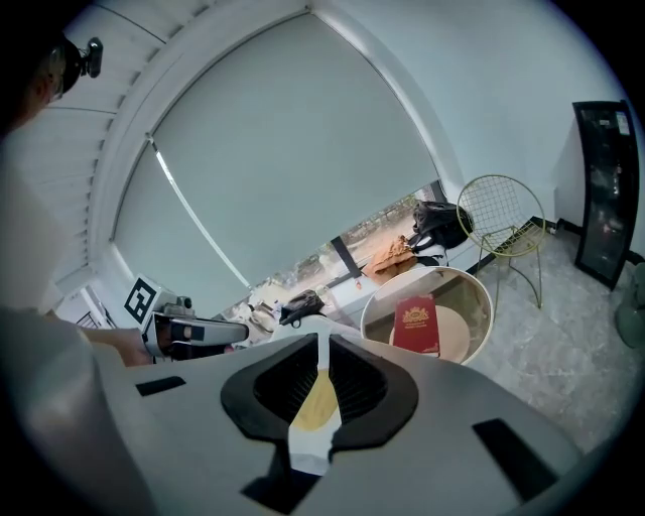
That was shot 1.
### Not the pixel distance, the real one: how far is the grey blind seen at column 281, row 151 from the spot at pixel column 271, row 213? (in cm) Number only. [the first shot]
42.3

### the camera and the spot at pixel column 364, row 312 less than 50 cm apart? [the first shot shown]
no

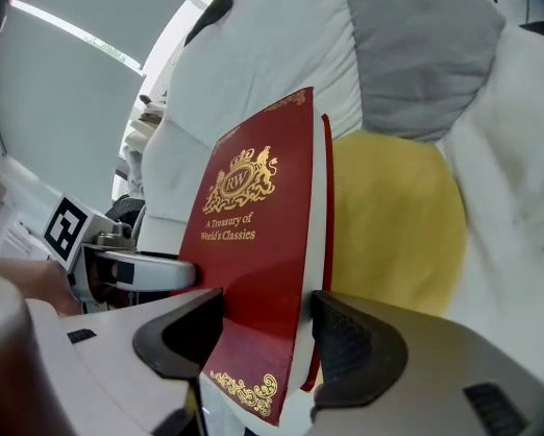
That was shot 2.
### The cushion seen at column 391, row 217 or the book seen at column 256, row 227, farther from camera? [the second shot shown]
cushion

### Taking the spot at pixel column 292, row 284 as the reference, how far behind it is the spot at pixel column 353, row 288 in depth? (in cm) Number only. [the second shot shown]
8.9

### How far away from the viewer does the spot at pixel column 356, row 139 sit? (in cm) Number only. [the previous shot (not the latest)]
84.5

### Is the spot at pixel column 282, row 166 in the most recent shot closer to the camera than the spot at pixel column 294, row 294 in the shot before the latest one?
yes

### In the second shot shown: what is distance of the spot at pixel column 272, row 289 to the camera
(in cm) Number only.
8.6

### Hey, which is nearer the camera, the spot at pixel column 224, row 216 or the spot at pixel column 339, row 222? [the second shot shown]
spot at pixel column 224, row 216

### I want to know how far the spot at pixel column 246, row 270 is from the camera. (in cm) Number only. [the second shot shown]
9.8

